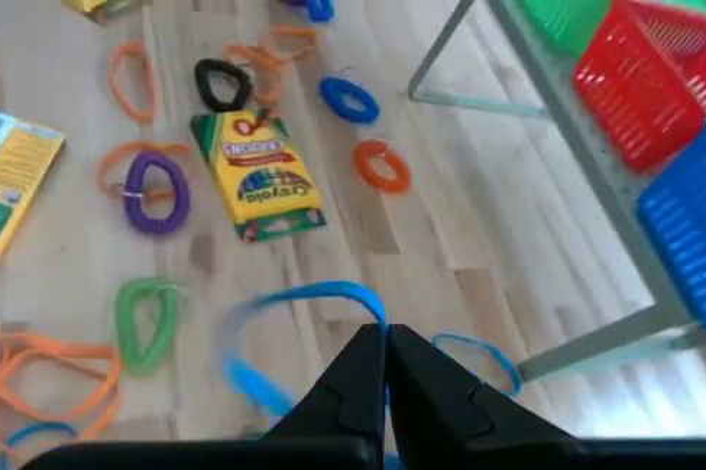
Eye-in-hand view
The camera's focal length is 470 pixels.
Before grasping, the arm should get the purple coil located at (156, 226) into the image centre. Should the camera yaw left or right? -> left
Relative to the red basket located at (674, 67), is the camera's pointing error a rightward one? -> no
